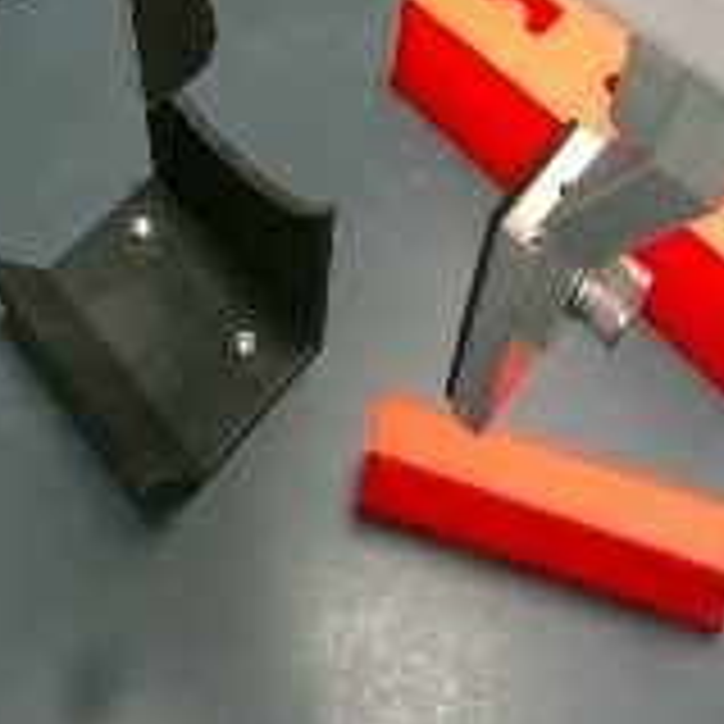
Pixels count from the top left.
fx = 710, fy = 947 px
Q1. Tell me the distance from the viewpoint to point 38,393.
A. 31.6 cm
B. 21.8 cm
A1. A

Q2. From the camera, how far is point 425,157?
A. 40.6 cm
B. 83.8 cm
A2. A

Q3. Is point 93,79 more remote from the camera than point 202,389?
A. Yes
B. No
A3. A

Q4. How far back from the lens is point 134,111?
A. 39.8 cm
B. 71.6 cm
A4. A

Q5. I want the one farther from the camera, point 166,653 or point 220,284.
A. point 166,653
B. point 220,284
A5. B

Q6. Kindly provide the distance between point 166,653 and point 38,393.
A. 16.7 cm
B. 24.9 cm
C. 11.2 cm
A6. C

